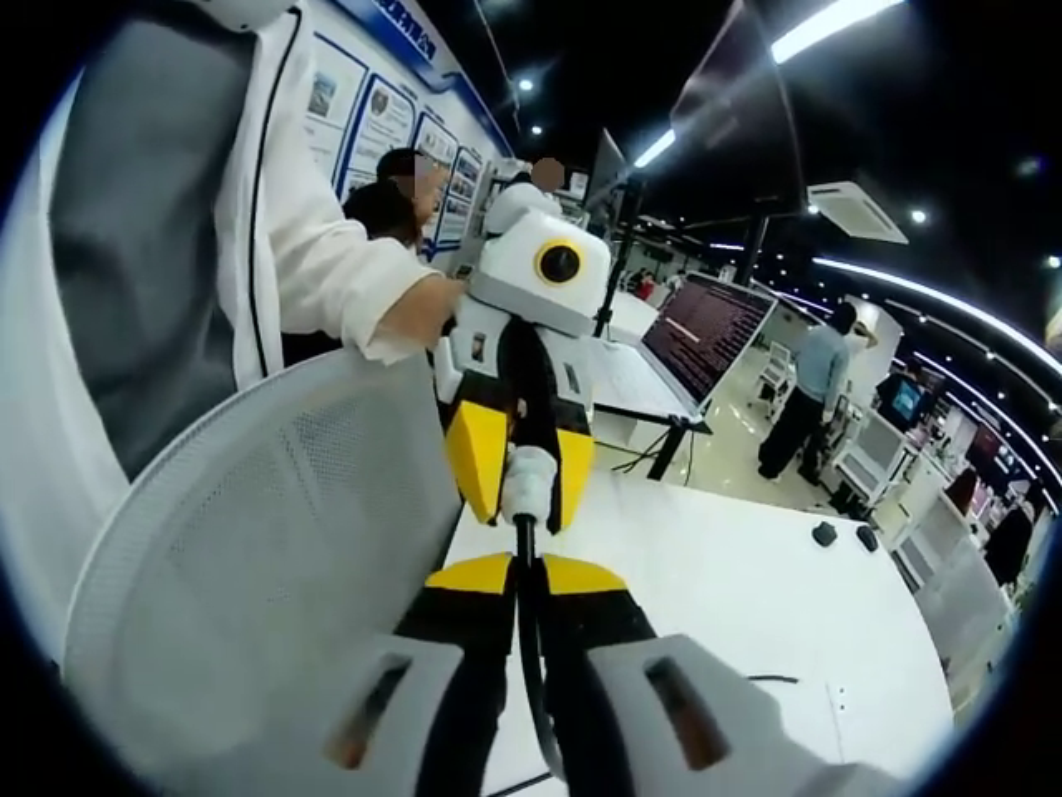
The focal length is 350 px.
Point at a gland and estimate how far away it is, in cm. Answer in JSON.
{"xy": [525, 485], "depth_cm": 12.5}
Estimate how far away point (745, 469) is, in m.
2.436
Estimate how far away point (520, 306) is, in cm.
20.1
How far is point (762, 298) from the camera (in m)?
0.480
